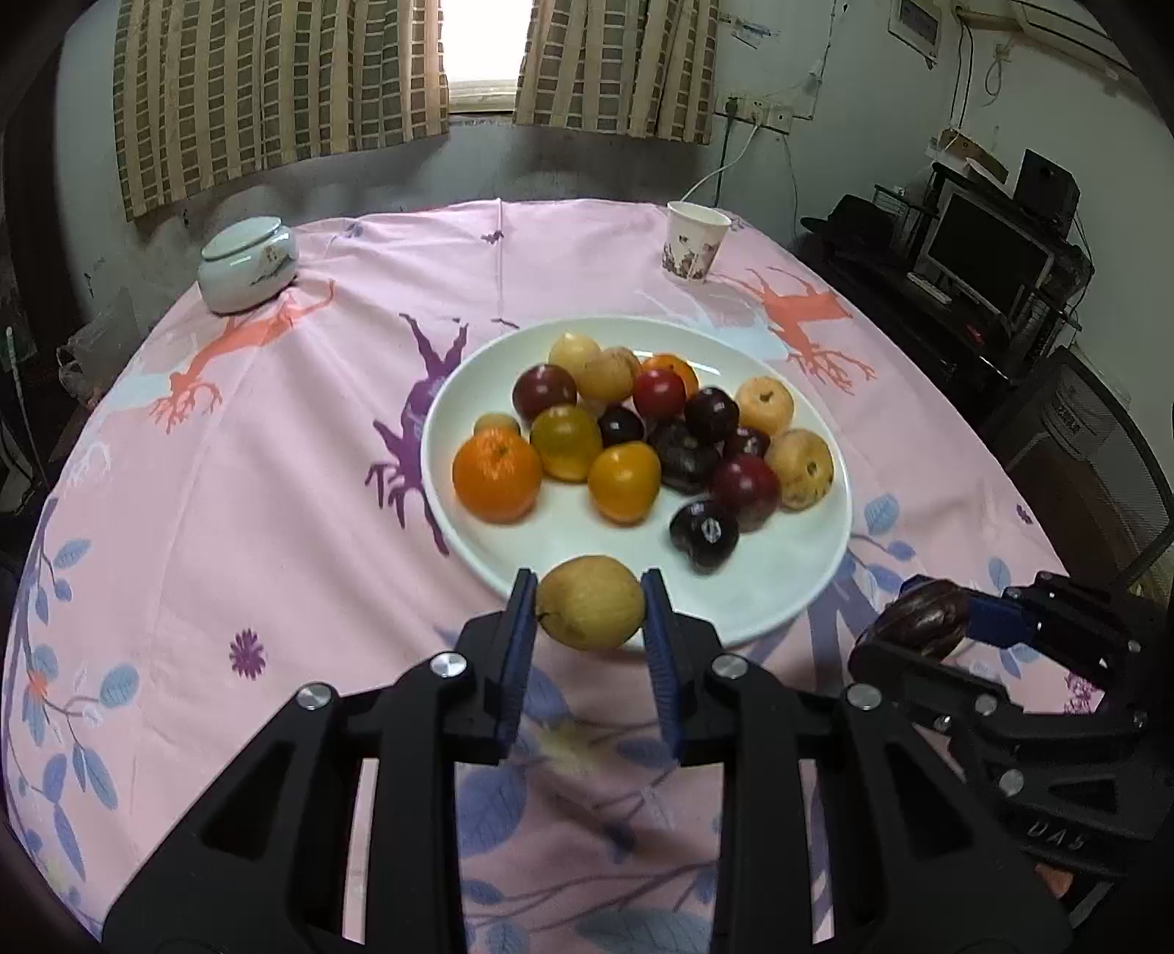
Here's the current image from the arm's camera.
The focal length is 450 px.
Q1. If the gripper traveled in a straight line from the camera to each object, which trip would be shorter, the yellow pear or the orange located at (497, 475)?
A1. the yellow pear

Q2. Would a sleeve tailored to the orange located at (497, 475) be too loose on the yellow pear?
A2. yes

